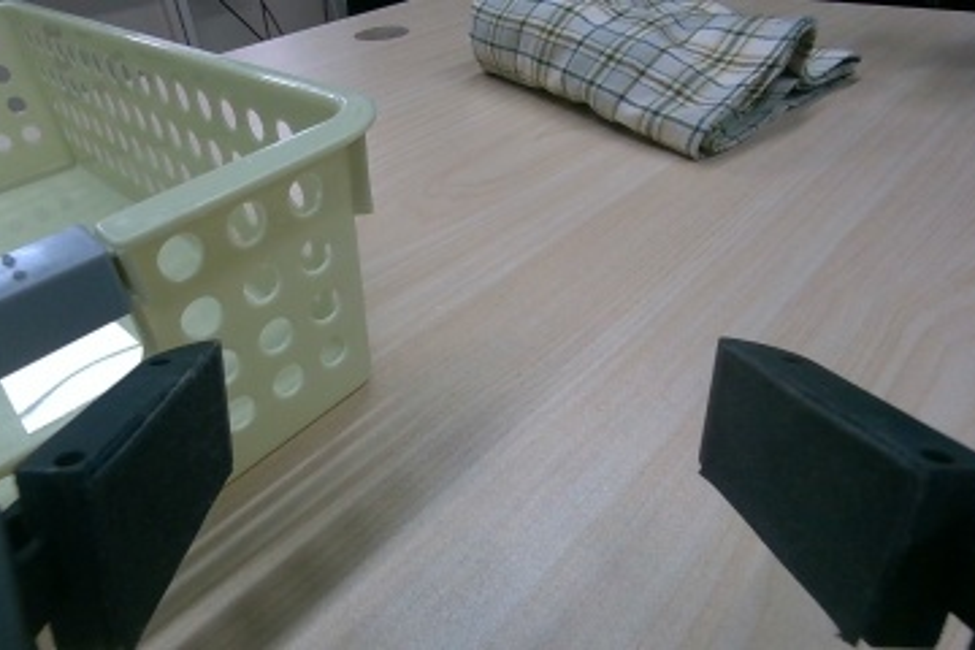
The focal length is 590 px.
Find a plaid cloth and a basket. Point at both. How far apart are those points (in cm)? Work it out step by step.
Plaid cloth: pixel (689, 71), depth ≈ 28.7 cm
Basket: pixel (66, 123), depth ≈ 30.7 cm
Offset in the image plane ≈ 31.9 cm
Depth offset = 30.7 - 28.7 = 2.0 cm
Straight-line distance = sqrt(offset in the image plane^2 + depth offset^2) = sqrt(31.9^2 + 2.0^2) = 32.0 cm
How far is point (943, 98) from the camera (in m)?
0.309
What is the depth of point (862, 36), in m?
0.402
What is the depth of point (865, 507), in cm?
6.5
